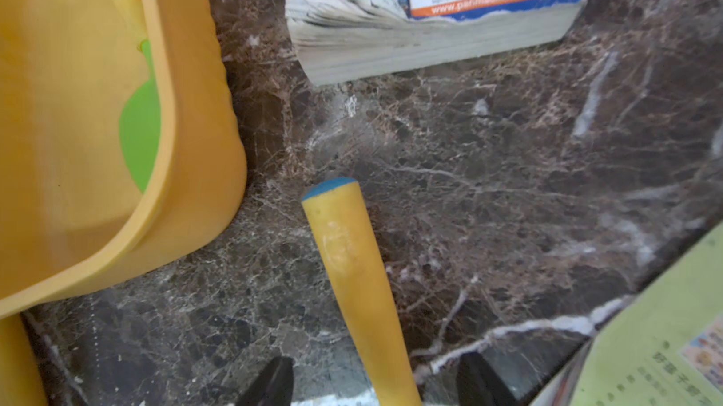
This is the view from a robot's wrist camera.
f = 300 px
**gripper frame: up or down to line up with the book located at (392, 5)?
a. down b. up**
b.

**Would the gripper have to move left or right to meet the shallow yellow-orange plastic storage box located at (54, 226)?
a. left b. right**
a.

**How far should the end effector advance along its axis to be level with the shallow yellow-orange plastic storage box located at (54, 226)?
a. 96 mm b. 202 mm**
a.

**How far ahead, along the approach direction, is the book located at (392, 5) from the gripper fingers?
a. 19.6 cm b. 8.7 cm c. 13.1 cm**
b.

